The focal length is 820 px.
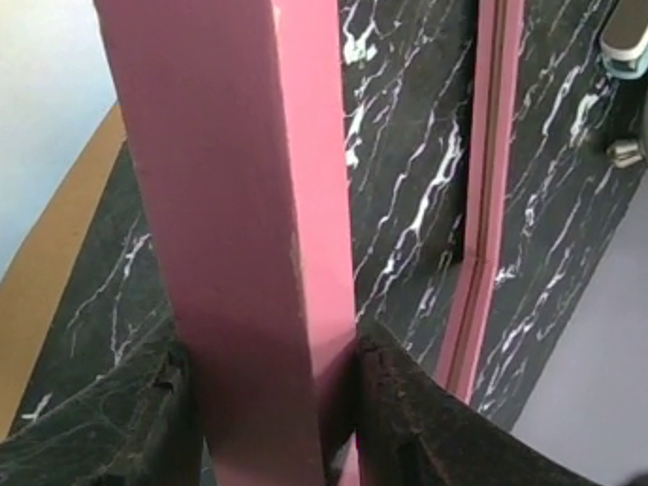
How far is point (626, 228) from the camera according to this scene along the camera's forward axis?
84.2 centimetres

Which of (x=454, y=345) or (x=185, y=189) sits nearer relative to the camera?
(x=185, y=189)

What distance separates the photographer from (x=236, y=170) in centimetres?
10.0

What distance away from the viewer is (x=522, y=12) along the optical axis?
45.9 cm

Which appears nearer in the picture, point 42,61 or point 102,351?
point 42,61

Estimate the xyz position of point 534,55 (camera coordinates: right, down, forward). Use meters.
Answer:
(0.126, -0.113, 0.495)

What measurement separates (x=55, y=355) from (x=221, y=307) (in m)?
0.188

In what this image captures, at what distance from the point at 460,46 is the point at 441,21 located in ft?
0.098

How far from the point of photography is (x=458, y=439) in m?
0.089

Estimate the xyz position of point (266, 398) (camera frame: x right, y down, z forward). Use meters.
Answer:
(-0.009, 0.024, 0.124)

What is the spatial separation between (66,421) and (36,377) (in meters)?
0.202

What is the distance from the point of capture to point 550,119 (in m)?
0.555

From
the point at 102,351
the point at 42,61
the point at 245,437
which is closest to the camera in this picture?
the point at 245,437

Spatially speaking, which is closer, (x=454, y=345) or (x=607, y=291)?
(x=454, y=345)

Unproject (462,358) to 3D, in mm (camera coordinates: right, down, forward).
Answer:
(94, 79, 561)

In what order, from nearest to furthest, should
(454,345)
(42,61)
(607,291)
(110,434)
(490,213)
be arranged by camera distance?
(110,434) → (42,61) → (490,213) → (454,345) → (607,291)

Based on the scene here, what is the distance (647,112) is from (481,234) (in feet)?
0.693

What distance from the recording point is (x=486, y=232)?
0.515 metres

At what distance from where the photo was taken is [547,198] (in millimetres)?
611

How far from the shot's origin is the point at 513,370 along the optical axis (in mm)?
725

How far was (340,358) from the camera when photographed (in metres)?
0.125

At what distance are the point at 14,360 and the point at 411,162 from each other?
0.770ft

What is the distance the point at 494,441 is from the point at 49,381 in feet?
0.759
